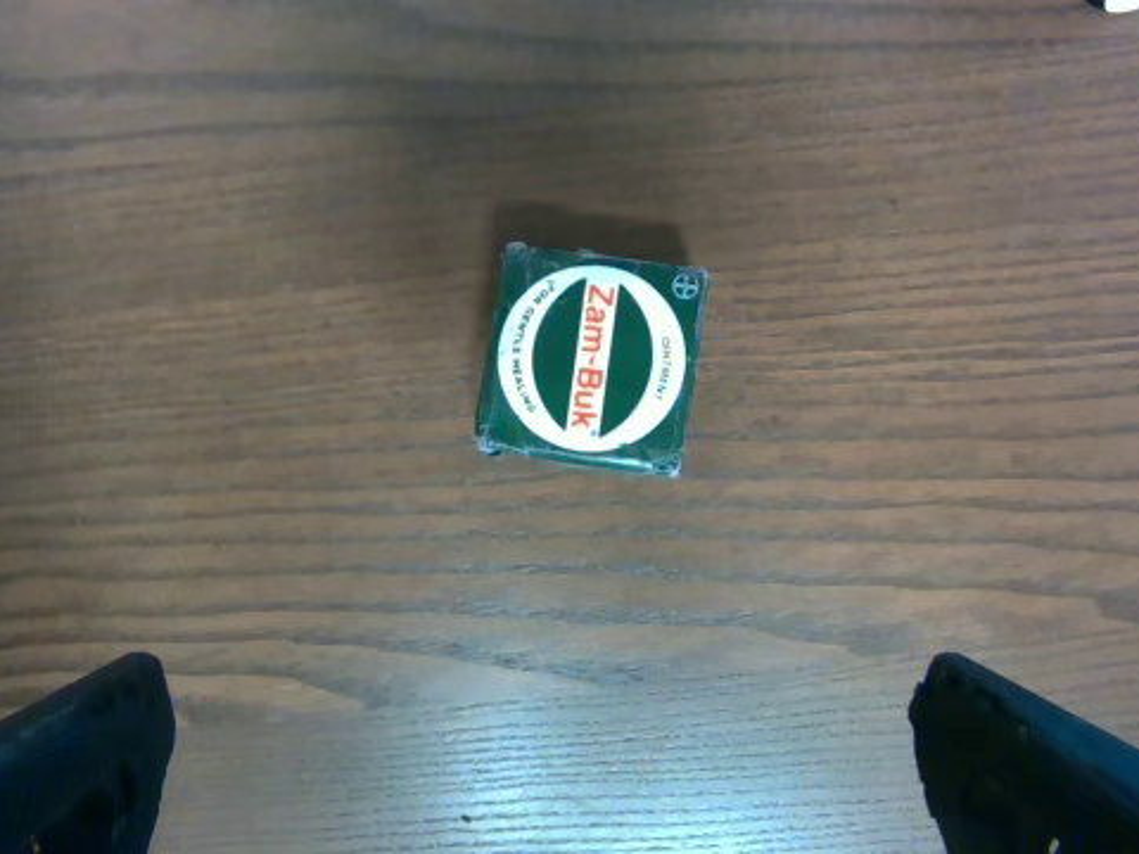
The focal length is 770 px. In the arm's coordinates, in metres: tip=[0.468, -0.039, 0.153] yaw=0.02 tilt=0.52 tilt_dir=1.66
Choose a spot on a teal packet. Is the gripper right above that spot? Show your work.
Teal packet: at (589, 378)
Going straight down, the gripper lands at: (548, 557)
Offset right in the image ~ 0.012 m
Offset up in the image ~ 0.056 m
Image right, in the arm's axes = (cos(yaw), sin(yaw)) = (cos(0.02), sin(0.02)) = (1.000, 0.020)
Image up, in the arm's axes = (-sin(yaw), cos(yaw)) = (-0.020, 1.000)
Move = offset right * image right + offset up * image up = 0.012 * (1.000, 0.020) + 0.056 * (-0.020, 1.000) = (0.011, 0.056) m
New position = tip + move = (0.468, -0.039) + (0.011, 0.056) = (0.479, 0.017) m
Length of the move = sqrt(0.011**2 + 0.056**2) = 0.057 m
Lined up (within 0.02 m)? 0.057 >= 0.02, so no
